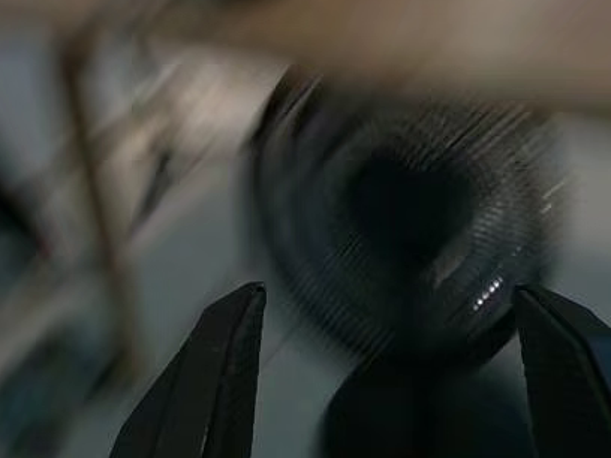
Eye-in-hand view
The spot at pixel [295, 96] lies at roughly 61 cm from the camera.
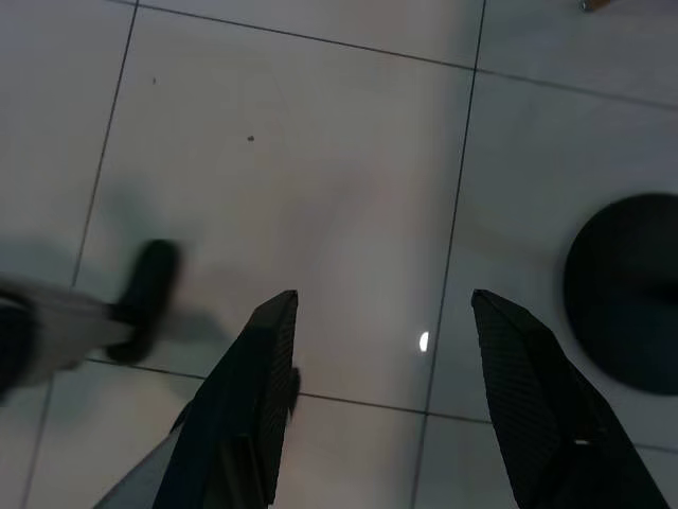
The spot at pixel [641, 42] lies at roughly 84 cm from the camera.
